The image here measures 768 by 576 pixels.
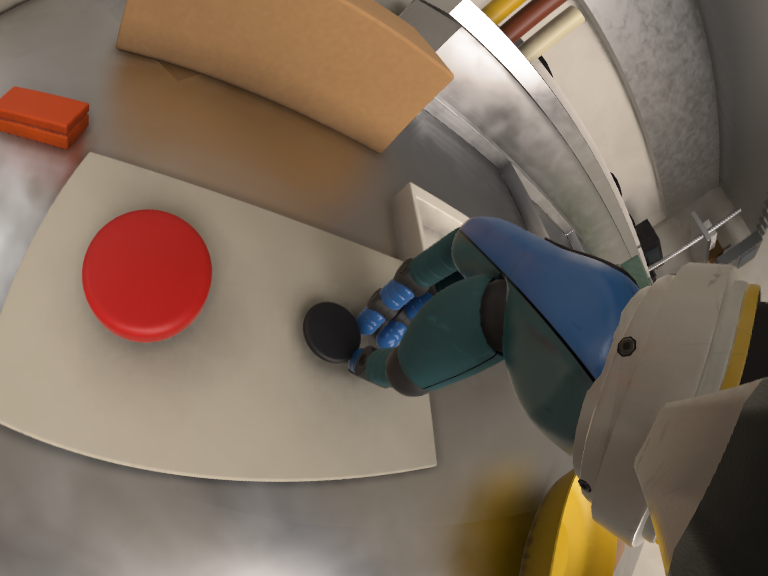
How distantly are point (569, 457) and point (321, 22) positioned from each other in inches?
22.34

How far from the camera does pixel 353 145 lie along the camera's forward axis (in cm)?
31.4

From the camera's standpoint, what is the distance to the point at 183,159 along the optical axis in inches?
6.74

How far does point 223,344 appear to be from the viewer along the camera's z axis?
0.133 meters

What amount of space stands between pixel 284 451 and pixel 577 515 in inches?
14.53

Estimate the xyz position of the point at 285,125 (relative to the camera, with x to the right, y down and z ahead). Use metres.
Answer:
(-0.096, -0.158, 0.258)

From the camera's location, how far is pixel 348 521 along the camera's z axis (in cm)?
13.5

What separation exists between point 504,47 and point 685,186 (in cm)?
253.0

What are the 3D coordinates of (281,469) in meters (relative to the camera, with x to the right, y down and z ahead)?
(-0.048, 0.085, 0.121)

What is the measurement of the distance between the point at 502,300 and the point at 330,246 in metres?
0.148

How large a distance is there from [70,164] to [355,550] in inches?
11.55

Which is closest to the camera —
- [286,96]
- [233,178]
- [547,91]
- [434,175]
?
[233,178]

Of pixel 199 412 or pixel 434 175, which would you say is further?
pixel 434 175

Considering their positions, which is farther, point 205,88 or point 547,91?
point 547,91

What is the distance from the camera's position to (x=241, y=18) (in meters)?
0.175

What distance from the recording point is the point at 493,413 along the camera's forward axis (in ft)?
0.834

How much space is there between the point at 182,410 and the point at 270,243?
0.357ft

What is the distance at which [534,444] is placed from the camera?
275mm

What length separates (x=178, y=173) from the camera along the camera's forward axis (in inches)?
6.48

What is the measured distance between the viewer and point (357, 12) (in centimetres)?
19.0

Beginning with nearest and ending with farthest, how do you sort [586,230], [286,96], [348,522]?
1. [348,522]
2. [286,96]
3. [586,230]

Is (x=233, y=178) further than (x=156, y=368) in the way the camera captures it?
Yes

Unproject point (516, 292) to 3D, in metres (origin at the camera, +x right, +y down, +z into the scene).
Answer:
(0.034, 0.001, 0.073)
